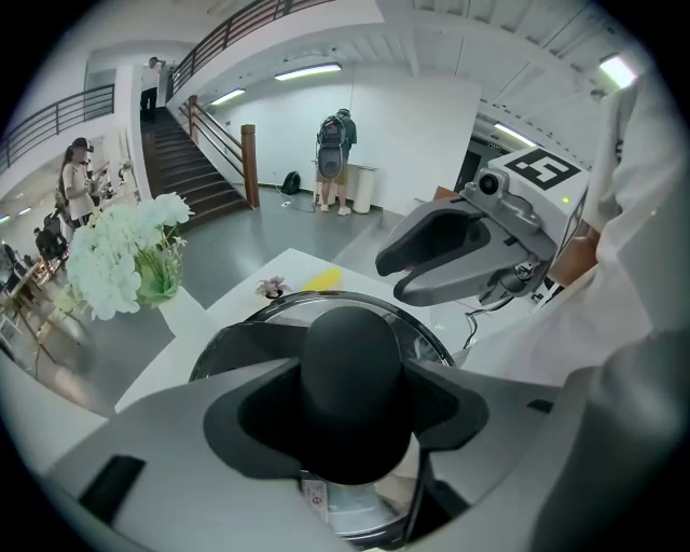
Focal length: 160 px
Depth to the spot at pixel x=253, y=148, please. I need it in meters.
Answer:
Close to 1.80 m.
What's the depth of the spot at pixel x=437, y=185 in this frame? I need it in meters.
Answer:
I'd estimate 2.24 m.
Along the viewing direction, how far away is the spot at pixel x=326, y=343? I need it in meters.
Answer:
Maybe 0.10 m.
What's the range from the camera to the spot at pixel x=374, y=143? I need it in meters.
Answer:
The camera is 2.21 m from the spot at pixel x=374, y=143.
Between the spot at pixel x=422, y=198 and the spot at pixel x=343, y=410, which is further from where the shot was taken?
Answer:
The spot at pixel x=422, y=198 is farther.
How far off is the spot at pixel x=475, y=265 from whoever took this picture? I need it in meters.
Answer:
That's 0.09 m.
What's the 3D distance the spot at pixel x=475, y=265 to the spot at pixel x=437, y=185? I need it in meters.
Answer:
I get 2.95 m.
